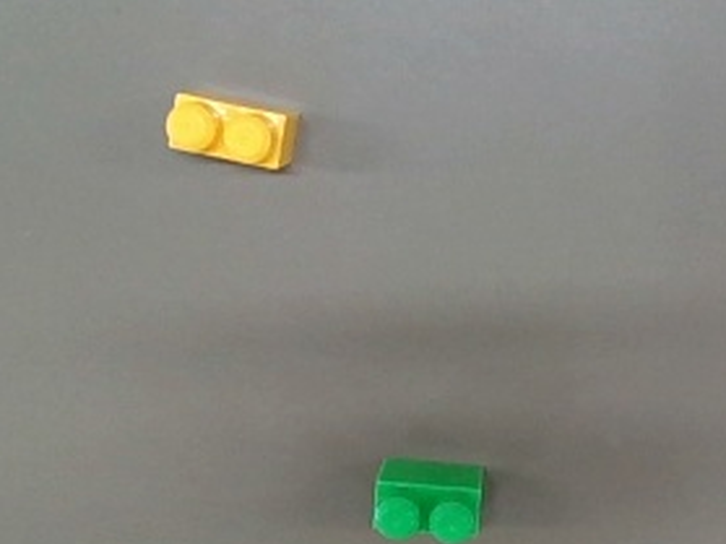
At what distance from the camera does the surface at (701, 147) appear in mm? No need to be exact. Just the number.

573

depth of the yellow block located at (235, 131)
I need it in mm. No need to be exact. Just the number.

561

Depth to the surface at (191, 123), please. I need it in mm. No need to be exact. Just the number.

563

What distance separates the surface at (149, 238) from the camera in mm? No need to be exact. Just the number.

630

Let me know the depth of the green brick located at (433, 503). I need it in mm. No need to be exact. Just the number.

592

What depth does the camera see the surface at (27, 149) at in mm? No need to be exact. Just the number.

629

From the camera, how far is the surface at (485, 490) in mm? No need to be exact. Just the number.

633

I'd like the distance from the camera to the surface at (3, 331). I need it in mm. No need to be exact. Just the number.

654

